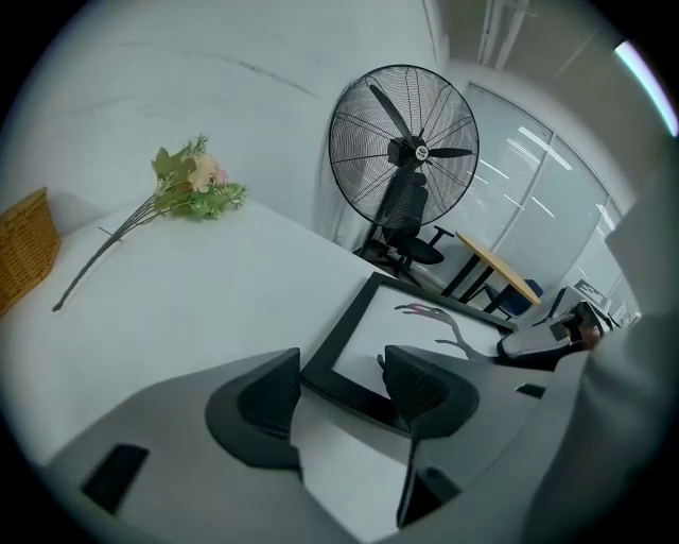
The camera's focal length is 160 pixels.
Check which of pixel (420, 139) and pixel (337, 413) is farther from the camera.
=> Ranking pixel (420, 139) and pixel (337, 413) by depth, the farther comes out as pixel (420, 139).
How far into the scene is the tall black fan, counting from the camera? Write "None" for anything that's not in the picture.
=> The z-distance from the camera to the tall black fan is 56 cm.
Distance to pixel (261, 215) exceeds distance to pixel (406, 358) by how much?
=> The depth of pixel (261, 215) exceeds that of pixel (406, 358) by 19 cm.
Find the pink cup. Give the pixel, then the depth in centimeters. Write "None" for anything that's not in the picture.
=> None
